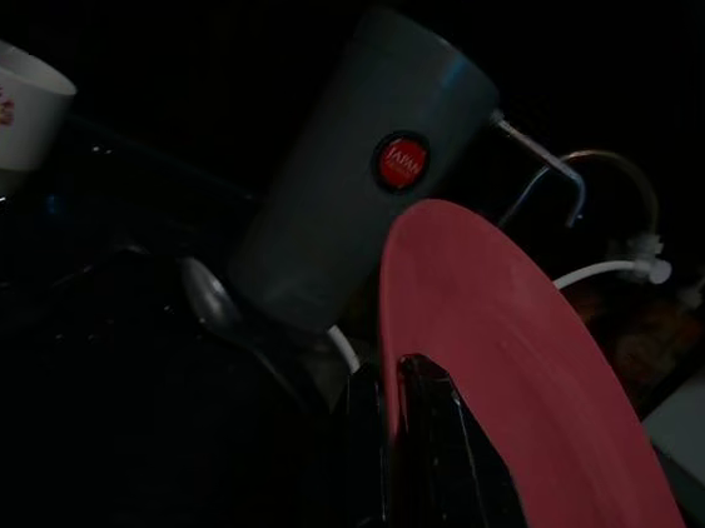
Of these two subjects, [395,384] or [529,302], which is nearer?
[395,384]

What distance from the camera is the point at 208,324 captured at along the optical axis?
33.1 cm

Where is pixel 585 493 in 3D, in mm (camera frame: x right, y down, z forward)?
(90, 89, 196)

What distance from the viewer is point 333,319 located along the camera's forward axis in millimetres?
448

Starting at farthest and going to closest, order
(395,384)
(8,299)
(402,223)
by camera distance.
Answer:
(8,299)
(402,223)
(395,384)

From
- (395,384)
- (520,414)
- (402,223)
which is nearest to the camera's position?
(395,384)

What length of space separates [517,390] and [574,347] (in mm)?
43

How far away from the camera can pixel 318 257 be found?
1.316 feet

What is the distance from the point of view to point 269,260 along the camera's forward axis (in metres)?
0.404

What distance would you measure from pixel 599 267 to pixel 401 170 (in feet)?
0.909

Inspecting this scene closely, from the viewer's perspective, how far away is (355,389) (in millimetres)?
91

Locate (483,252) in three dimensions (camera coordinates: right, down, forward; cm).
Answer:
(5.3, -0.5, 20.6)

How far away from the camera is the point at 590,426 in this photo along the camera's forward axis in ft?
0.717

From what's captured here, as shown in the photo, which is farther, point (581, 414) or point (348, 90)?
point (348, 90)

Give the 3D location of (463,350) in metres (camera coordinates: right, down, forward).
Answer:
(0.042, 0.033, 0.192)

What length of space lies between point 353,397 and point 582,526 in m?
0.146

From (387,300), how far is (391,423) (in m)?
0.033

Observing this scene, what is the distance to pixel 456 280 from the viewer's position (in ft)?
0.641

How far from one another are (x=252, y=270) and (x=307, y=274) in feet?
0.146

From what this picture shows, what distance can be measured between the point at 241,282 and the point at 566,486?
0.287 metres

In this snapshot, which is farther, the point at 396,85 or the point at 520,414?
the point at 396,85

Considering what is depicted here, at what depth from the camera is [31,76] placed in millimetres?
335

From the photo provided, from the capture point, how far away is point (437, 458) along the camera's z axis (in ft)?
0.243
